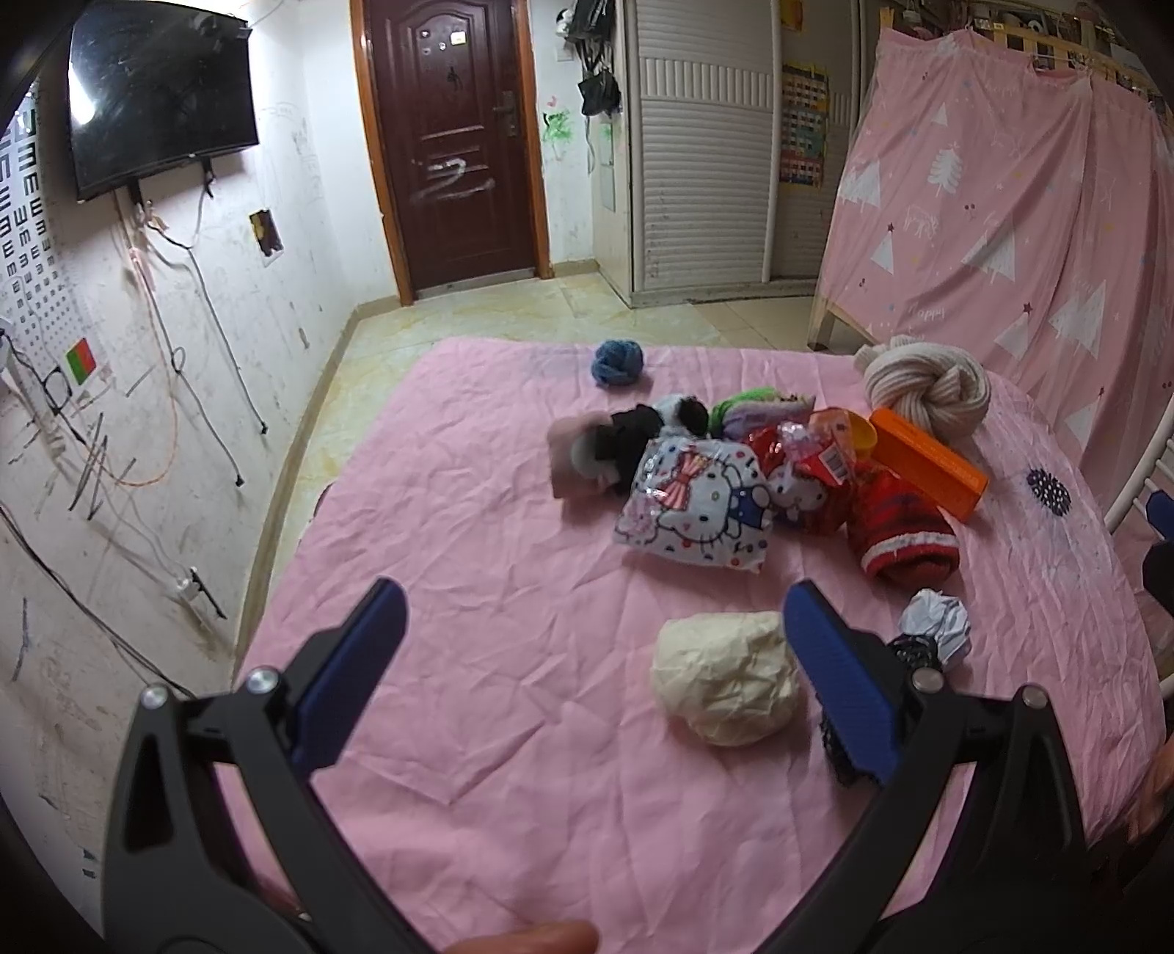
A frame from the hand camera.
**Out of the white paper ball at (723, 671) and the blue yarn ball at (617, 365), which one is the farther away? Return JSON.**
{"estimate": "blue yarn ball"}

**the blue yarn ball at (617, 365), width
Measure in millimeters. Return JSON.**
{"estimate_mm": 35}

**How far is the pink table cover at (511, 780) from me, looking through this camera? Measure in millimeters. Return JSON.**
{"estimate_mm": 134}

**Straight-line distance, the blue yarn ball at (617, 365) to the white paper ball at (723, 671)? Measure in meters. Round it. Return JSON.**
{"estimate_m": 0.22}

